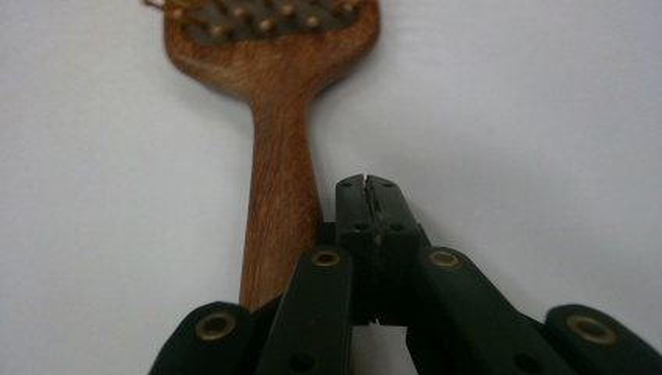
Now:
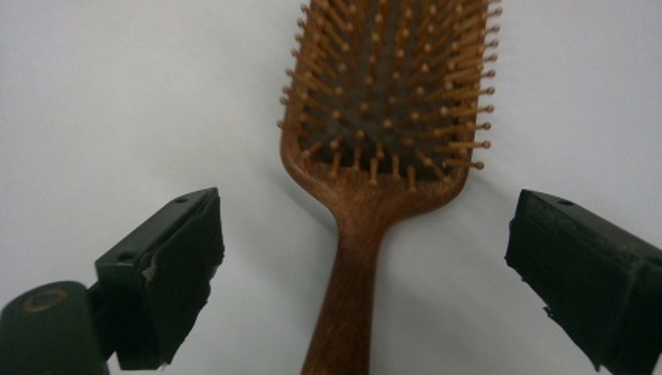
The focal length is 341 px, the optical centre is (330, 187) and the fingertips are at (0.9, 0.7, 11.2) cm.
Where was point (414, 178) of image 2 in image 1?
[320, 31]
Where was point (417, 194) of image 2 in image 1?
[329, 44]
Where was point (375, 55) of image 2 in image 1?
out of view
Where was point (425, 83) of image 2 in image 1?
out of view
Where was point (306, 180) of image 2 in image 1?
[198, 68]
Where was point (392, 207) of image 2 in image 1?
[304, 63]
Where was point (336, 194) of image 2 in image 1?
[236, 70]
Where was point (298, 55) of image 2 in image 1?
out of view
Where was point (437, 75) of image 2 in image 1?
out of view
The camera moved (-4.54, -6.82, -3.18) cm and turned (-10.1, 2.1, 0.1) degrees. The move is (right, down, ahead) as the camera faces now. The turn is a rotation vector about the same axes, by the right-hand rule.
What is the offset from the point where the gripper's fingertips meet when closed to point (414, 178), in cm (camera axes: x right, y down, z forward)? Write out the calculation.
In image 1: (320, 31)
Lens distortion: small
Corrected for the turn = (320, 31) rotated by (10.1, -2.1, -0.1) degrees = (305, -49)
Disparity in y = -49 - 178 = -227 px
Pixels from centre = -49 - 187 = -236 px
Depth = (focal length * move down - pixels from centre * move ahead) / disparity = (341 * (-6.82) - (-236) * (-3.18)) / (-227) = (-2325.62 - 750.48) / (-227) = -3076.1 / (-227) = 13.6 cm
Right of the camera = (x - centre x) * depth / focal length = (414 - 330) * 13.6 / 341 = 3.4 cm
Down from the camera = (y - centre y) * depth / focal length = (178 - 187) * 13.6 / 341 = -0.4 cm
Offset = (right, down, depth) - fingertips = (3.4, -0.4, 13.6) - (0.9, 0.7, 11.2) = (2.5, -1.1, 2.4) cm
Would closing now pinch that exact spot? no
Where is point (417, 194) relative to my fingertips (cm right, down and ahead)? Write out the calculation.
In image 1: (329, 44)
Lens distortion: small
Corrected for the turn = (329, 44) rotated by (10.1, -2.1, -0.1) degrees = (315, -33)
Disparity in y = -33 - 194 = -227 px
Pixels from centre = -33 - 187 = -220 px
Depth = (focal length * move down - pixels from centre * move ahead) / disparity = (341 * (-6.82) - (-220) * (-3.18)) / (-227) = (-2325.62 - 699.6) / (-227) = -3025.22 / (-227) = 13.3 cm
Right of the camera = (x - centre x) * depth / focal length = (417 - 330) * 13.3 / 341 = 3.4 cm
Down from the camera = (y - centre y) * depth / focal length = (194 - 187) * 13.3 / 341 = 0.3 cm
Offset = (right, down, depth) - fingertips = (3.4, 0.3, 13.3) - (0.9, 0.7, 11.2) = (2.5, -0.4, 2.1) cm
Would closing now pinch that exact spot? no
